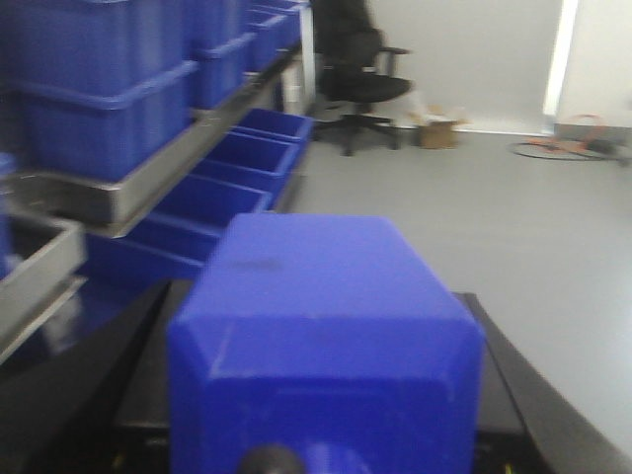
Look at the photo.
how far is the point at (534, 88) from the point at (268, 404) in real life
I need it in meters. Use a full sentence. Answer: The point at (268, 404) and the point at (534, 88) sit about 3.78 m from each other.
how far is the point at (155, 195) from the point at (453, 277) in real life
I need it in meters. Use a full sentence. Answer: The point at (453, 277) and the point at (155, 195) sit about 1.42 m from each other.
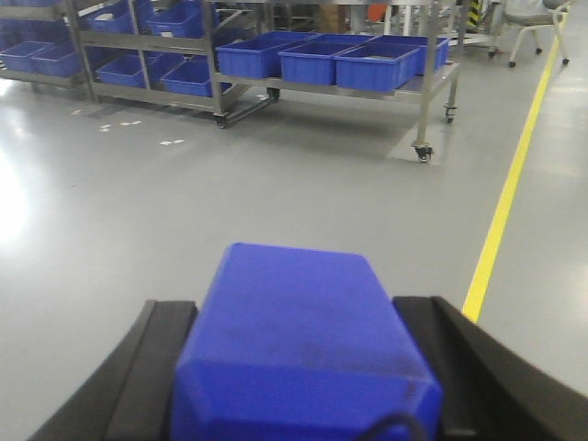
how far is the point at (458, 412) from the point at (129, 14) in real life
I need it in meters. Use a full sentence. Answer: The point at (129, 14) and the point at (458, 412) sit about 3.75 m from each other.
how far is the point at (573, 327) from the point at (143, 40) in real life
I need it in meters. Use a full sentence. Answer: The point at (143, 40) and the point at (573, 327) sit about 3.11 m from each other.
